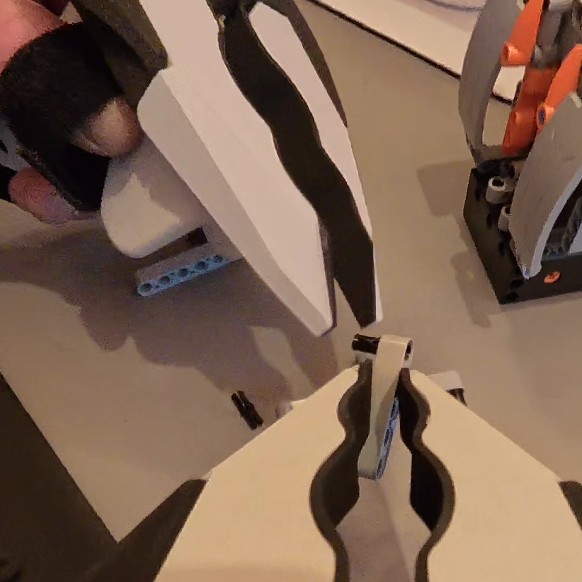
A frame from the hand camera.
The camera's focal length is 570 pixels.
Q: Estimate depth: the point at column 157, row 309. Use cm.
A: 25.4 cm.
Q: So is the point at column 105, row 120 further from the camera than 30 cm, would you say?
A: Nope.
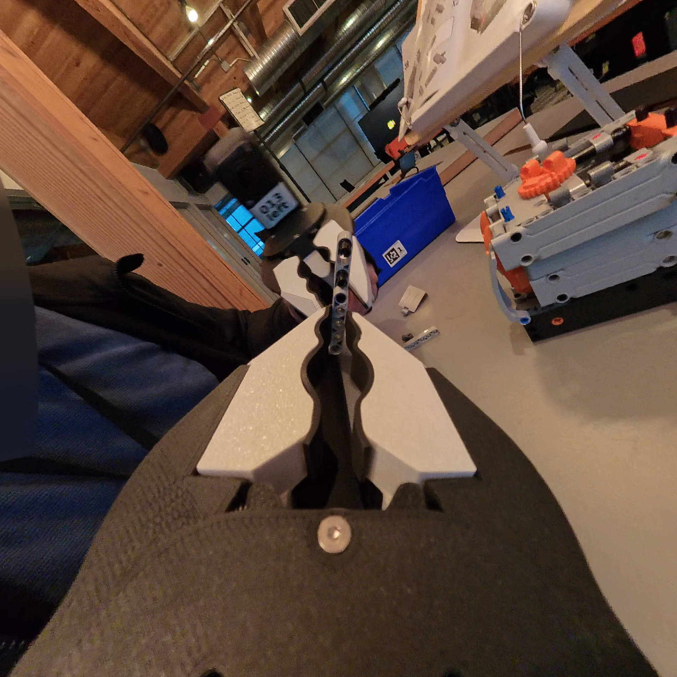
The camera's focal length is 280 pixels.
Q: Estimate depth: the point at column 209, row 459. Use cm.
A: 6.5 cm.
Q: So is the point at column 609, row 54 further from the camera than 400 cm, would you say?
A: Nope.
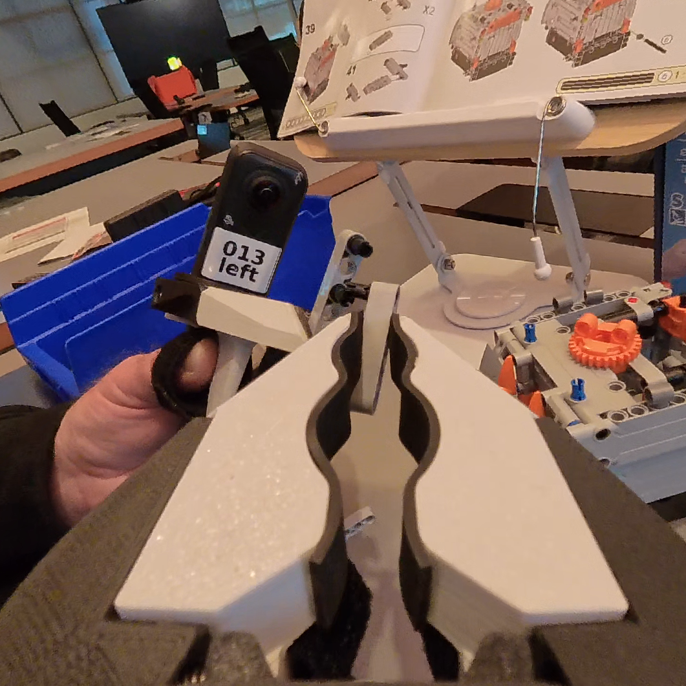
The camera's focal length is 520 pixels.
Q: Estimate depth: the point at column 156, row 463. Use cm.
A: 8.5 cm.
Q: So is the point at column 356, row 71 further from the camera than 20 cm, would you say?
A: Yep.
